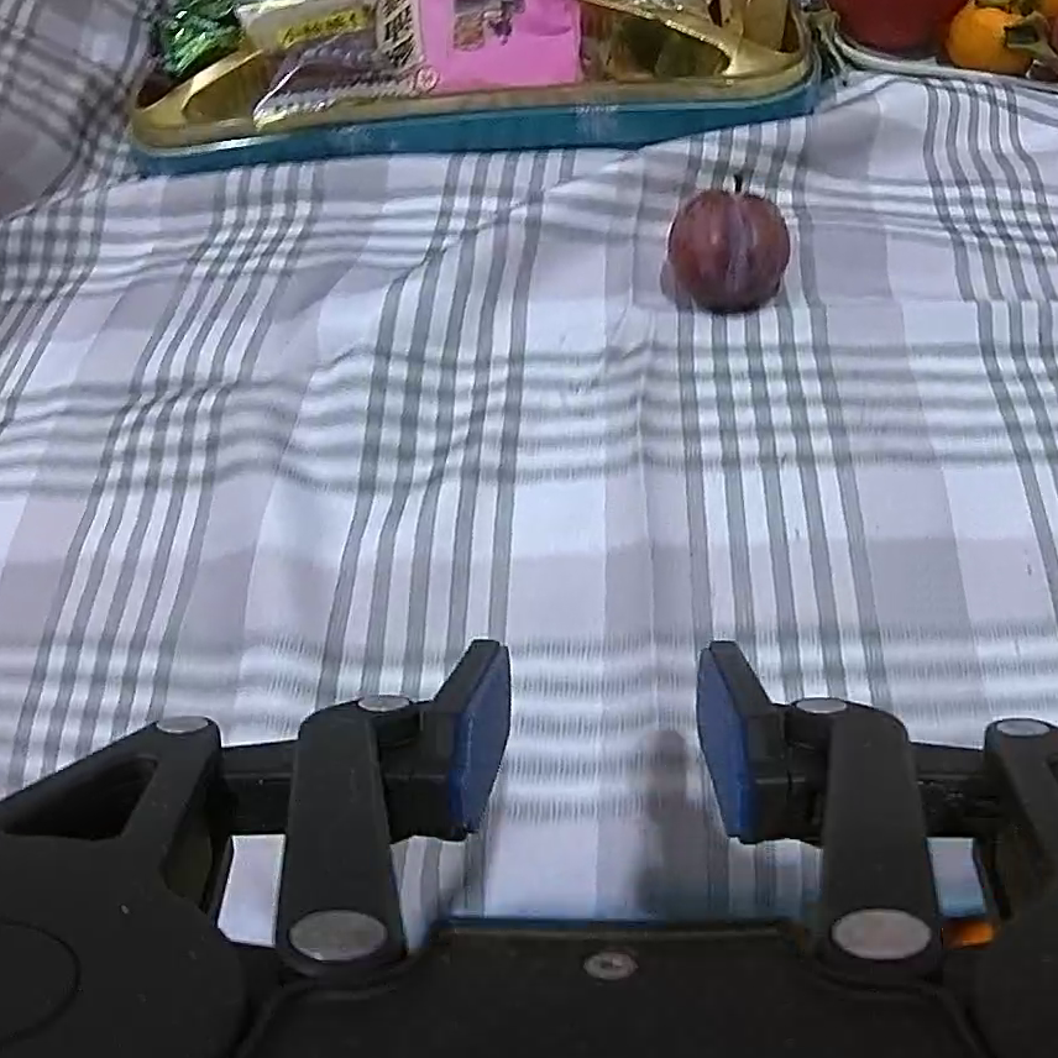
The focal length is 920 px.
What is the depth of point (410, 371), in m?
0.279
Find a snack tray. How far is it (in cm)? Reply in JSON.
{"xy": [482, 119], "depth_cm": 34.2}
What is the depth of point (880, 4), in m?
0.366
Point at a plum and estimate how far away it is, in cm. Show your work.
Pixel: (727, 250)
Edges: (667, 254), (791, 246)
Apparent span = √((791 − 667)² + (254 − 246)²) = 124 px
Actual span ≈ 4.0 cm
Depth = focal length × actual span / apparent span = 920 × 4.0 / 124 = 29.7 cm
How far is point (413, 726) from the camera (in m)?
0.107
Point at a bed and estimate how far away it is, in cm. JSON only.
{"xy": [731, 508], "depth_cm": 25.2}
